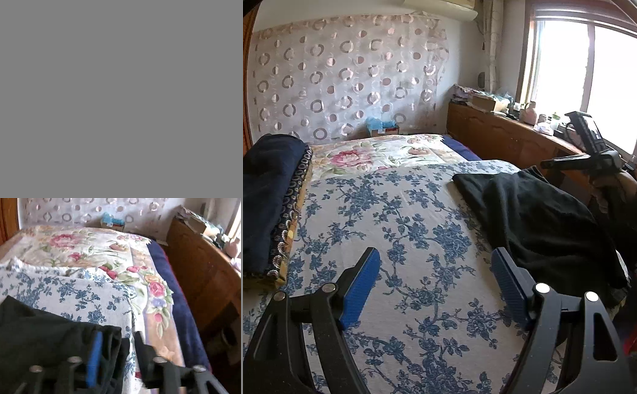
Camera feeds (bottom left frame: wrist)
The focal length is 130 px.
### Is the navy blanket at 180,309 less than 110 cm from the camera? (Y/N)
Y

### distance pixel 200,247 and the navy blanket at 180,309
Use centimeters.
About 95.5 cm

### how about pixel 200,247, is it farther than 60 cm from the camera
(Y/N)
Y

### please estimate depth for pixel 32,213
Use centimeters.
About 139.5 cm

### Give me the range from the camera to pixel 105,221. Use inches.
About 60.6 in

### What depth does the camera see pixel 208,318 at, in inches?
About 39.5 in

